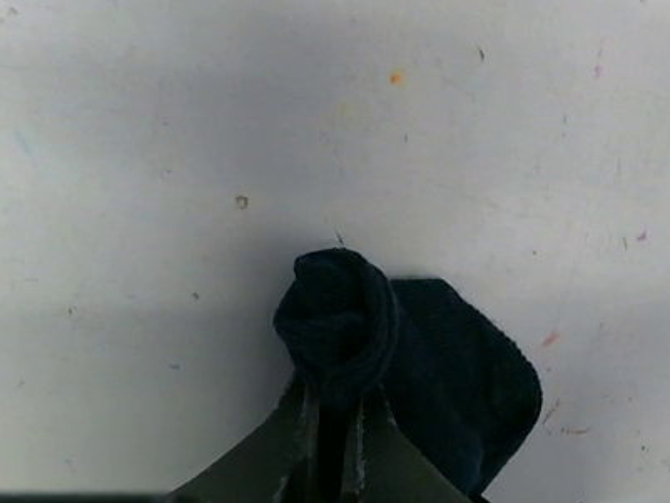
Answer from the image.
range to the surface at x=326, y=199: 15.0 centimeters
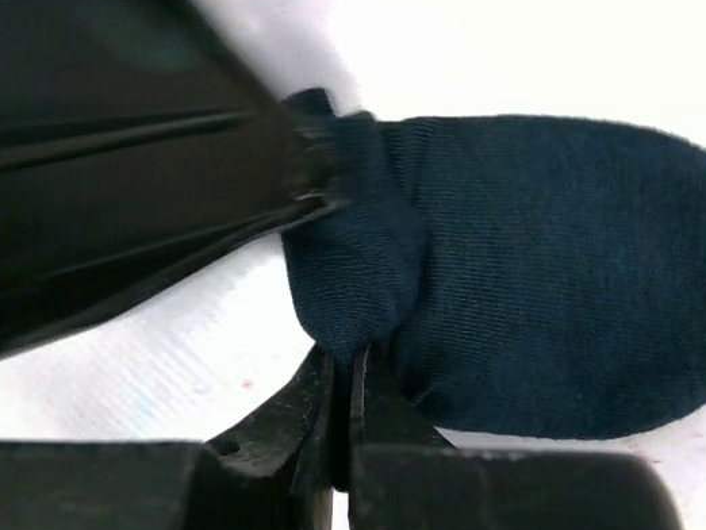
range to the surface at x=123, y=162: 8.6 centimeters
